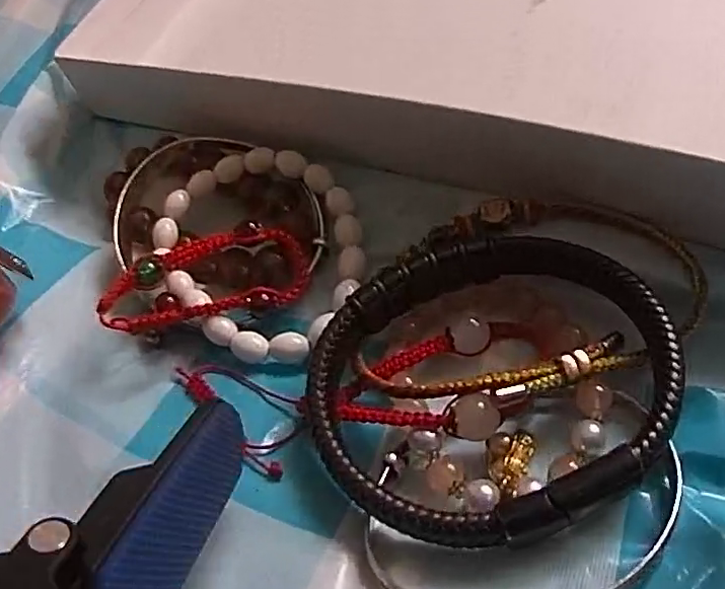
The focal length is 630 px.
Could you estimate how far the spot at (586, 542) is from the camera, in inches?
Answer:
approximately 4.4 inches
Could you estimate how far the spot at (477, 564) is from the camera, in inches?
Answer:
approximately 4.5 inches
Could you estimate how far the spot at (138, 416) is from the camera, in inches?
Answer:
approximately 6.0 inches
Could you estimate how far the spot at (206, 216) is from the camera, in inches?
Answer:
approximately 7.5 inches
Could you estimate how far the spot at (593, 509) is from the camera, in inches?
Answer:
approximately 4.3 inches
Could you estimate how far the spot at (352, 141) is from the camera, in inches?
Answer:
approximately 6.8 inches
